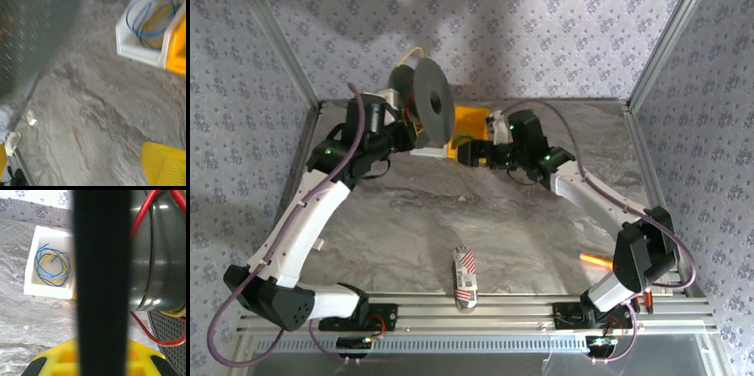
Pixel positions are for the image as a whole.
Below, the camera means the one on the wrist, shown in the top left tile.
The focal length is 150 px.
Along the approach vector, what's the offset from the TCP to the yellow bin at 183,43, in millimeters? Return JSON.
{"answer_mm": 194}

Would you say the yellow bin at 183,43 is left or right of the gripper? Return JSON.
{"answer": "right"}

